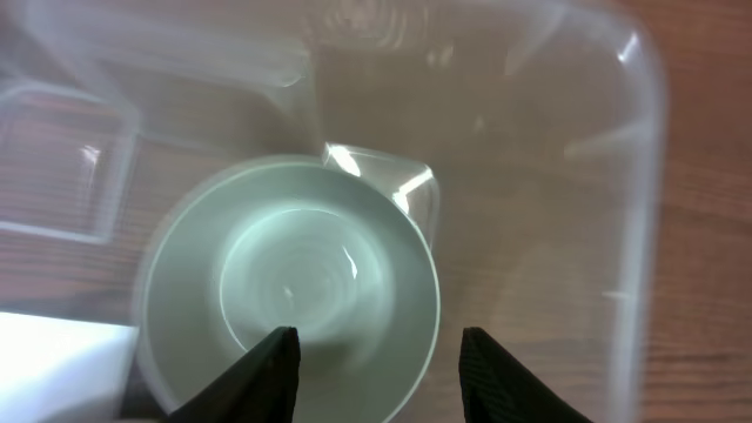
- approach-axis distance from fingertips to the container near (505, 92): 7 in
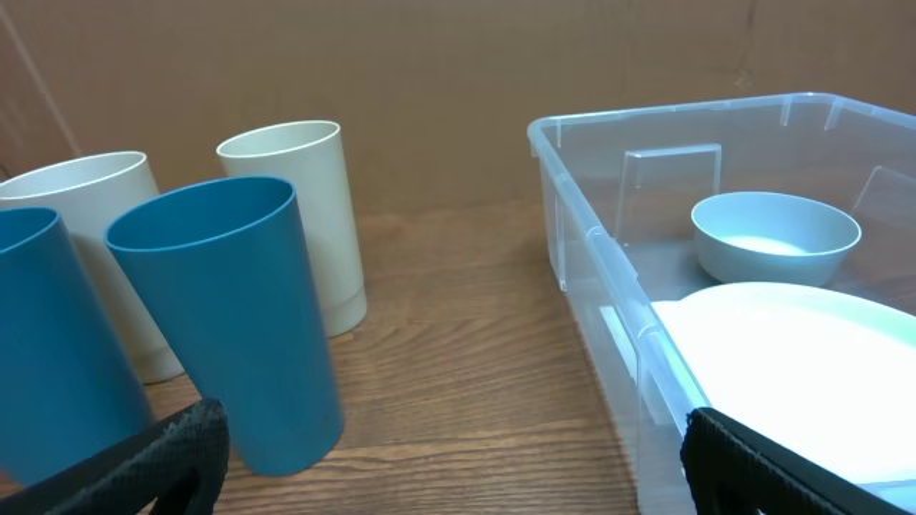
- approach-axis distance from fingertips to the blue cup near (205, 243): 4 in
